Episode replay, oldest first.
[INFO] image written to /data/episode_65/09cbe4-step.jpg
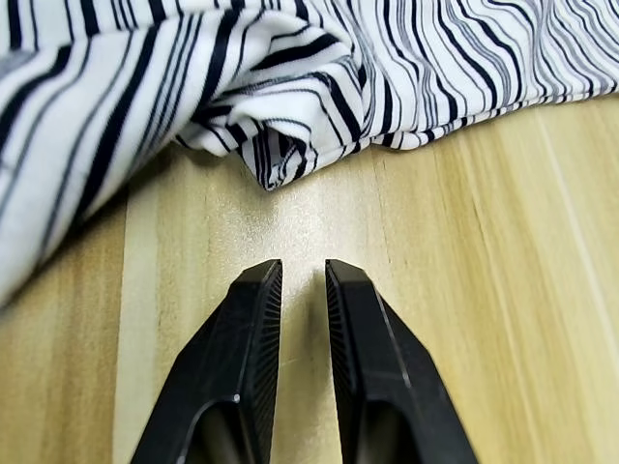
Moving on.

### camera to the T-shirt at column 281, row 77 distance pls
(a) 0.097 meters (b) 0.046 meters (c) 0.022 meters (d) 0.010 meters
a

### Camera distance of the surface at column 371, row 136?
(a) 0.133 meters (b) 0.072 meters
a

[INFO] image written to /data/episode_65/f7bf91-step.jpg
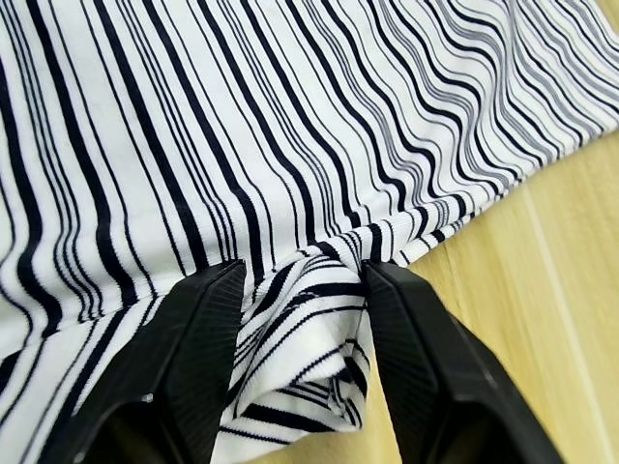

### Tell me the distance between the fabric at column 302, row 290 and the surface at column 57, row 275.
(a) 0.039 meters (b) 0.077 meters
b

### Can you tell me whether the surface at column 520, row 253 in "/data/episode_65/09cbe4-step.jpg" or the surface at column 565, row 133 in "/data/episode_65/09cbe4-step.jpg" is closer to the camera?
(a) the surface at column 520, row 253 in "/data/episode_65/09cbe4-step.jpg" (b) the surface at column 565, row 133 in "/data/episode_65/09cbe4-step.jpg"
a

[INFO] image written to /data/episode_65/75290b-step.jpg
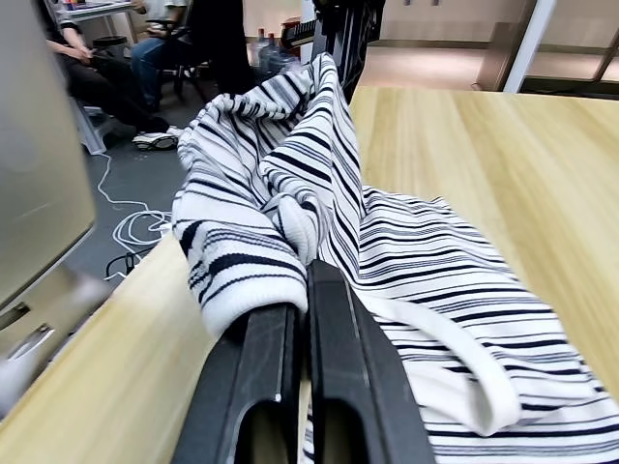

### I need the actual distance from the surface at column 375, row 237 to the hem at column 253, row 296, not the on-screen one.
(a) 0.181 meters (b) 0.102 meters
a

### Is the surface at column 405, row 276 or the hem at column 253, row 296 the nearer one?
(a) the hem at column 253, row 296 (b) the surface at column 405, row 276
a

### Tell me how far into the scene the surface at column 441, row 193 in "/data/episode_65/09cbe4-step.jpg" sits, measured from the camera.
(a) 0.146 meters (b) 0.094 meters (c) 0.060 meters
a

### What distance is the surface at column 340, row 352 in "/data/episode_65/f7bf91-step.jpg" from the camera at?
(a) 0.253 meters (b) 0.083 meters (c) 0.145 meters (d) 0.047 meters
b

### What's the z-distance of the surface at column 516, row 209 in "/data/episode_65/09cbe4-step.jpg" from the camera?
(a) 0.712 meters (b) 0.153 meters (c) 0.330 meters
b

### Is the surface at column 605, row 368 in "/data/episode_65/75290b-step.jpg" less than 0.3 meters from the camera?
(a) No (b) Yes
b

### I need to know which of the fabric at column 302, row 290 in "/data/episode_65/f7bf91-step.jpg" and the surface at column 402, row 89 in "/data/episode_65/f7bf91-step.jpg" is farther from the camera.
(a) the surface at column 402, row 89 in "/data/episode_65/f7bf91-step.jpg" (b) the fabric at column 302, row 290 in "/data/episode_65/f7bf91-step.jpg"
a

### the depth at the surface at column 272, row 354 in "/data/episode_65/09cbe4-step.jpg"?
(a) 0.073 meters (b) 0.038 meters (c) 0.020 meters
a

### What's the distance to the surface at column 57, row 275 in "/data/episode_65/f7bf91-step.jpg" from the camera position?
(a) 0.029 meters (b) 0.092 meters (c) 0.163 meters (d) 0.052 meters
b

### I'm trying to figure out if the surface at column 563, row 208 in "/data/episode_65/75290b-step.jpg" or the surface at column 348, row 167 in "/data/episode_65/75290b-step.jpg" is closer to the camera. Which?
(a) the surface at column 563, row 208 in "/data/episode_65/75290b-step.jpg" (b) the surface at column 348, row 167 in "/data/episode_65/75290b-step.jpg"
b

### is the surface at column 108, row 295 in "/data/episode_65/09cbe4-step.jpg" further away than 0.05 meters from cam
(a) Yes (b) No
a

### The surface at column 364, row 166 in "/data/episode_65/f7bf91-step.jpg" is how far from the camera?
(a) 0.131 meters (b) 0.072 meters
a

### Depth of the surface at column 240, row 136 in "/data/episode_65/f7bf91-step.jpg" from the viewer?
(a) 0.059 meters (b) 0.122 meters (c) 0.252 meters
b

